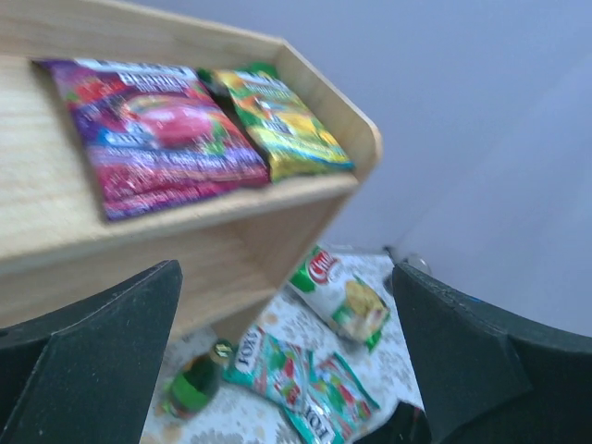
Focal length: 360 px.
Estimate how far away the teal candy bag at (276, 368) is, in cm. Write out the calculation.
Actual span ≈ 14.2 cm
Opposite edges: (237, 350), (308, 384)
Apparent span = √((308 - 237)² + (384 - 350)²) = 79 px
Distance = focal length · actual span / apparent span = 360 · 14.2 / 79 = 64.7 cm
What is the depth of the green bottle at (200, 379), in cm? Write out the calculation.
Actual span ≈ 5.6 cm
Opposite edges: (185, 365), (215, 393)
Apparent span = √((215 - 185)² + (393 - 365)²) = 41 px
Distance = focal length · actual span / apparent span = 360 · 5.6 / 41 = 49.2 cm
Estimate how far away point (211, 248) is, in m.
0.522
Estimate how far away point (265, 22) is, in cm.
53.0
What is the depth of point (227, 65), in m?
0.400
